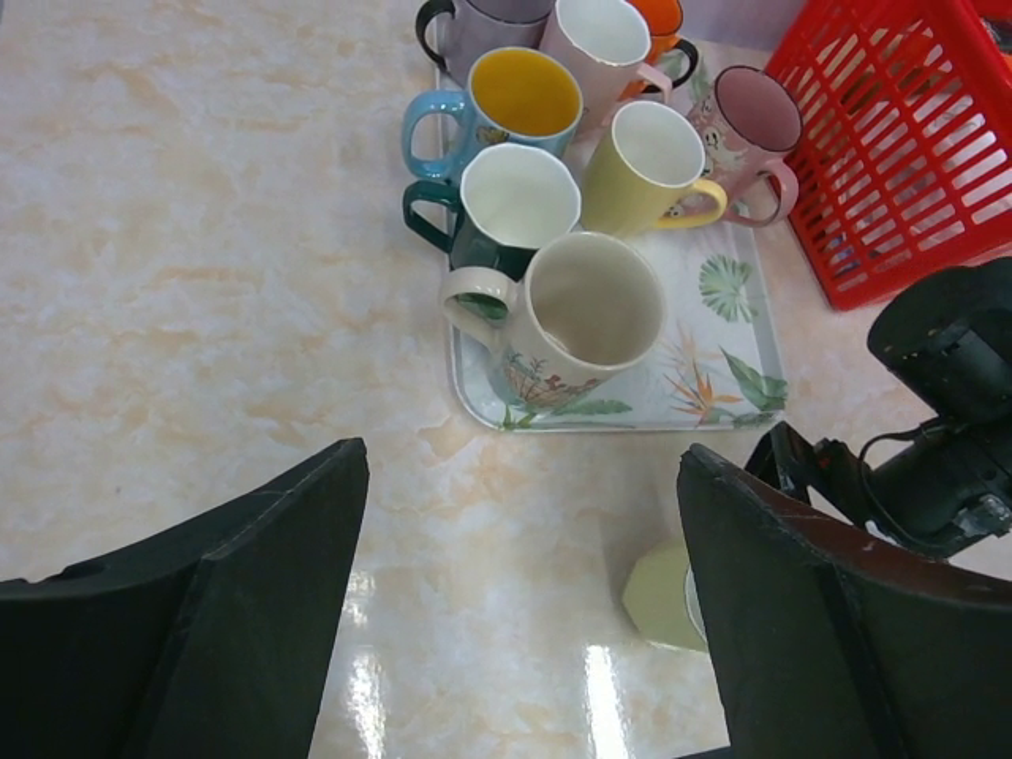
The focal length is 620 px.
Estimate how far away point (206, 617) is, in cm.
7.6
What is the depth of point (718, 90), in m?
0.496
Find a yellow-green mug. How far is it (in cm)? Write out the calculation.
Position in the image: (649, 162)
Opposite edges: (639, 102), (655, 226)
Apparent size = √((655 − 639)² + (226 − 102)²) = 125 px
Physical size ≈ 9.8 cm
Distance = focal length × physical size ÷ apparent size = 620 × 9.8 ÷ 125 = 48.6 cm
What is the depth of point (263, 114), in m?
0.513
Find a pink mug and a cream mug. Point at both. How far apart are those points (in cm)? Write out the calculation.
Pink mug: pixel (747, 122), depth ≈ 49.6 cm
Cream mug: pixel (585, 312), depth ≈ 45.2 cm
Gap in the image plane ≈ 20.9 cm
Depth gap = 49.6 − 45.2 = 4.4 cm
Total distance = √(gap in the image plane² + depth gap²) = √(20.9² + 4.4²) = 21.4 cm
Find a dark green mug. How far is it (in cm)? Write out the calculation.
Position in the image: (514, 204)
Opposite edges: (445, 251), (546, 153)
Apparent size = √((546 − 445)² + (251 − 153)²) = 141 px
Physical size ≈ 10.6 cm
Distance = focal length × physical size ÷ apparent size = 620 × 10.6 ÷ 141 = 46.6 cm
